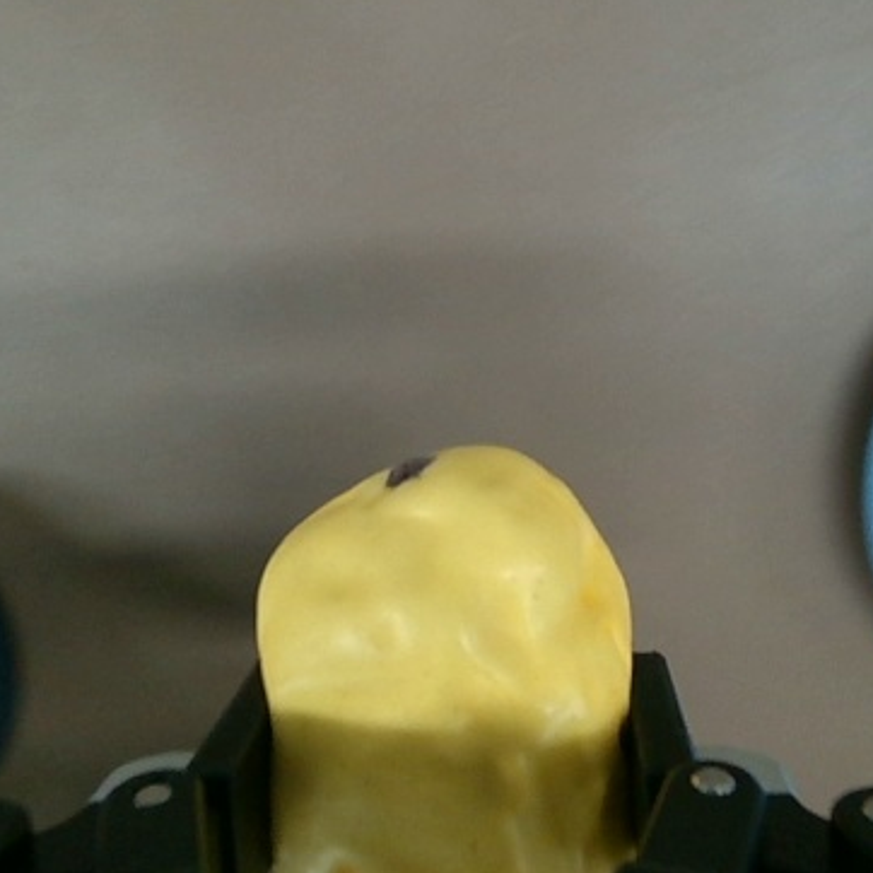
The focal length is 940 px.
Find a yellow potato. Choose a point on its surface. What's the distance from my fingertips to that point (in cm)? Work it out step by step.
Where the fingertips would meet: at (460, 695), depth ~ 16.4 cm
Yellow potato: at (449, 642), depth ~ 12.9 cm
Forward = object depth - fingertip depth = 12.9 - 16.4 = -3.5 cm
Right of the fingertips ~ 0.1 cm
Down from the fingertips ~ -2.0 cm
Distance = sqrt(forward**2 + right**2 + down**2) = sqrt((-3.5)**2 + 0.1**2 + (-2.0)**2) = 4.0 cm
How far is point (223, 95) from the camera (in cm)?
34.3
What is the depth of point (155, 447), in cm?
36.4
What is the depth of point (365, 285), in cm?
34.8
